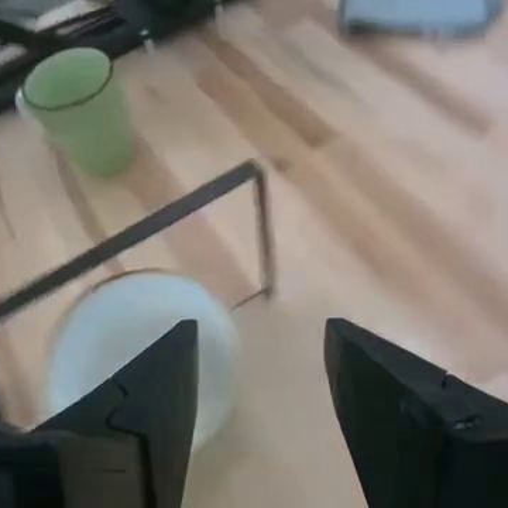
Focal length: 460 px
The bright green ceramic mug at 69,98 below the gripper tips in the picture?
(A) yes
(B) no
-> (B) no
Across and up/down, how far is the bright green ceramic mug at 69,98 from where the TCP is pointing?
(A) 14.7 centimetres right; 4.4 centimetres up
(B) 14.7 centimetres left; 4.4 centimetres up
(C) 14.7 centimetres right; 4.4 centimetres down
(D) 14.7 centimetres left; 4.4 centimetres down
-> (B) 14.7 centimetres left; 4.4 centimetres up
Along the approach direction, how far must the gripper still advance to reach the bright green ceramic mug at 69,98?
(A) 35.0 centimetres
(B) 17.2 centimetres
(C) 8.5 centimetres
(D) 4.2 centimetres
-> (A) 35.0 centimetres
